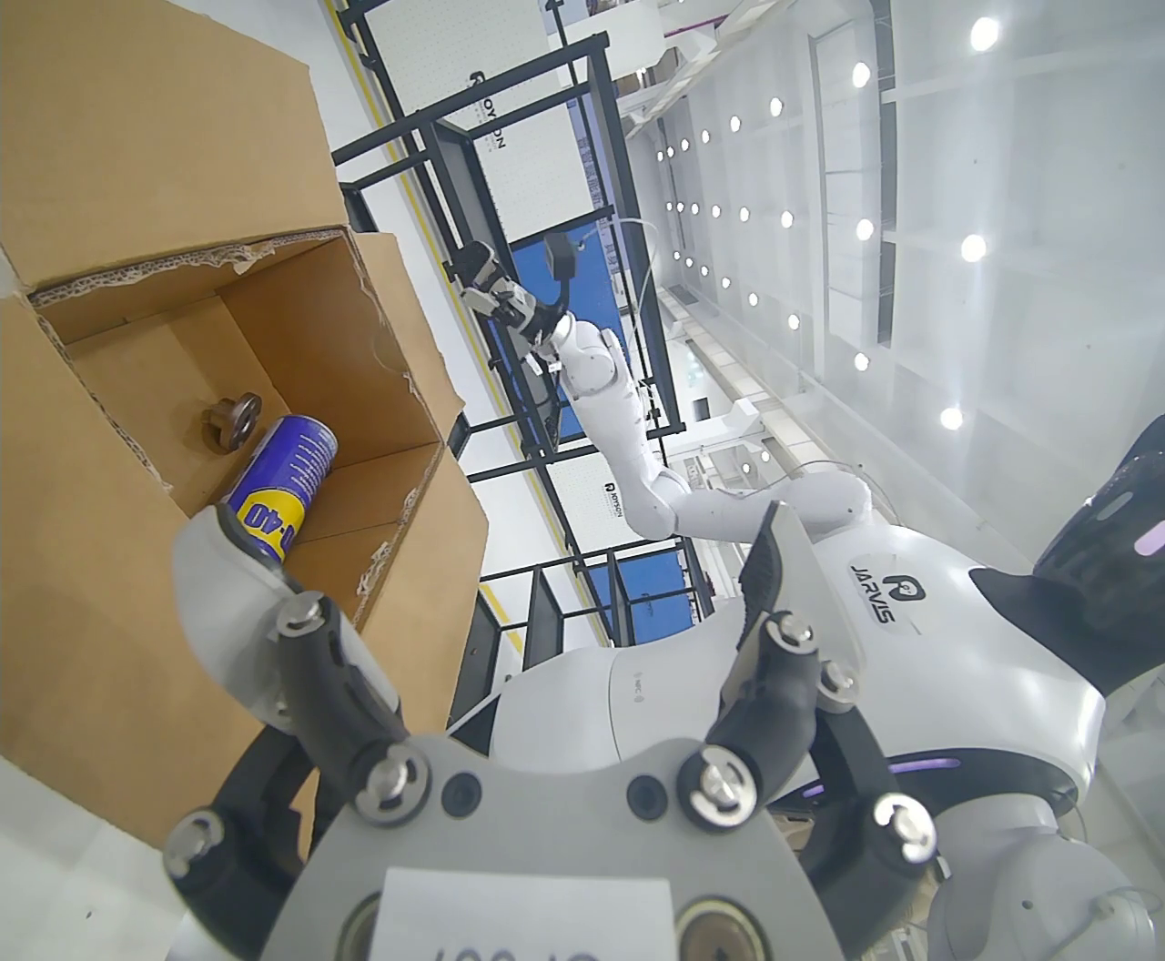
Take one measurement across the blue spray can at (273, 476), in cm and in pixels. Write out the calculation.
True size ≈ 5.7 cm
Endpoints: (253, 463), (312, 500)
Apparent size = sqrt((312 - 253)^2 + (500 - 463)^2) = 70 px
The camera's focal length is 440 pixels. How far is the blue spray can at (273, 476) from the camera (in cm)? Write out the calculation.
Distance from the camera = focal length * true size / apparent size = 440 * 5.7 / 70 = 35.8 cm
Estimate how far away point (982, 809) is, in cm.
30.9
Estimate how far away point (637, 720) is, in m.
0.501
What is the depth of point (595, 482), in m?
3.587
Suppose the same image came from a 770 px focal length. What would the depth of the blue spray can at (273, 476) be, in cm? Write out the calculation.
Distance from the camera = focal length * true size / apparent size = 770 * 5.7 / 70 = 62.7 cm
